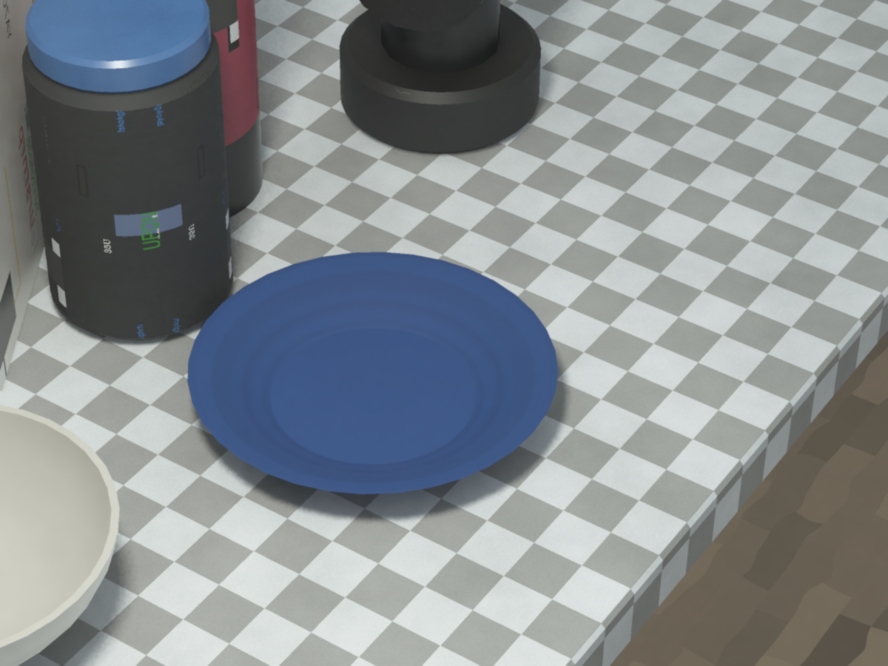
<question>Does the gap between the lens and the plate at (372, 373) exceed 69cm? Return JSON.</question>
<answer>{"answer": true}</answer>
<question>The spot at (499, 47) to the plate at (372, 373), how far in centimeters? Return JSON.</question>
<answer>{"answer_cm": 21.1}</answer>
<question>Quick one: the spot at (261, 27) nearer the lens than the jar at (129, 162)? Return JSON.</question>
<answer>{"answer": false}</answer>
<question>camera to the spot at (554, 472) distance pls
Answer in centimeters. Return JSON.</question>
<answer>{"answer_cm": 95.6}</answer>
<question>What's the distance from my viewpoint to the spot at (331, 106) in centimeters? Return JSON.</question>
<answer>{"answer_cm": 115.3}</answer>
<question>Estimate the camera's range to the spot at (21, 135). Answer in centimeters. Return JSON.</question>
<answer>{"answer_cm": 100.8}</answer>
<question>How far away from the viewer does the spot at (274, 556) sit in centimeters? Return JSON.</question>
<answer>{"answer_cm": 91.8}</answer>
